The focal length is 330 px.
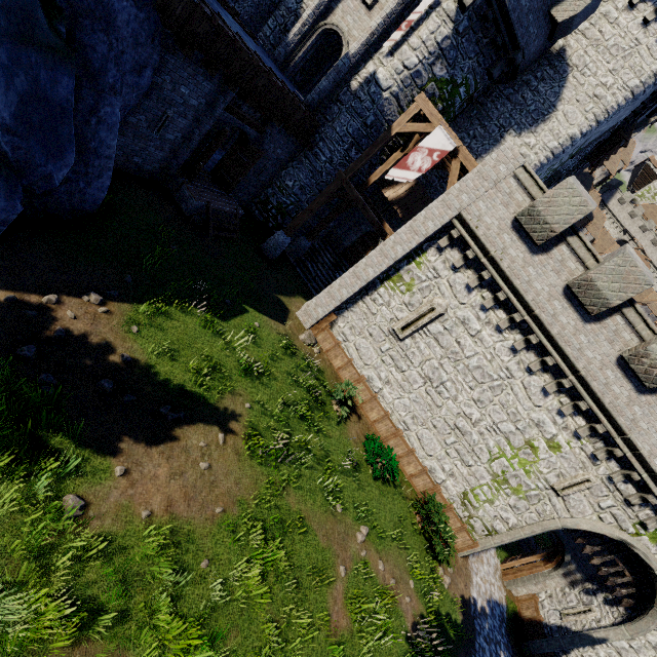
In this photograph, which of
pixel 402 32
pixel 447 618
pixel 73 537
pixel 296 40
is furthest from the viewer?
pixel 296 40

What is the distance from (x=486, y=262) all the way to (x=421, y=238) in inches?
103

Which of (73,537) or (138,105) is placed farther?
(138,105)

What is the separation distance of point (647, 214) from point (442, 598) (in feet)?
255

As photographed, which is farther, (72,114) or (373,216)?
(373,216)

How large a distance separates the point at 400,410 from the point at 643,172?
8038 centimetres

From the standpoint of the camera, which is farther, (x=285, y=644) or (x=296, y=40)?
(x=296, y=40)

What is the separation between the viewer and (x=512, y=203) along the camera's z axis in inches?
467

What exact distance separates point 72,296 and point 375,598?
1178cm

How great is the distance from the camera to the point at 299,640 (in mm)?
7242

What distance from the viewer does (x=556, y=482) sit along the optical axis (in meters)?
13.2

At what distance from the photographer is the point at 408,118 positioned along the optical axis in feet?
44.7

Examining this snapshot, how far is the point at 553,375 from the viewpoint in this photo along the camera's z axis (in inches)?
500

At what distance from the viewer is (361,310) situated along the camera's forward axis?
1514cm

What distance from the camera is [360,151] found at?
16.9 m

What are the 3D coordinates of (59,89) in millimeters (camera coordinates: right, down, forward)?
(-5553, -4918, 6770)

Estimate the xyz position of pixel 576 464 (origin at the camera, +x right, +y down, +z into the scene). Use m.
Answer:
(9.72, 5.33, 12.88)

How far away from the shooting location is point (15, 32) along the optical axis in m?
5.59

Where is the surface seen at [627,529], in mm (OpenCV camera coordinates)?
(11465, 7689, 12586)

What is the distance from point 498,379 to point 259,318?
10056mm

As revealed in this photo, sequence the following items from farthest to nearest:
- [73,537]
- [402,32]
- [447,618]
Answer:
[402,32], [447,618], [73,537]

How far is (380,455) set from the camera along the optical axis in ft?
46.2

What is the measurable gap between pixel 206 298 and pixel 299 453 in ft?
19.9
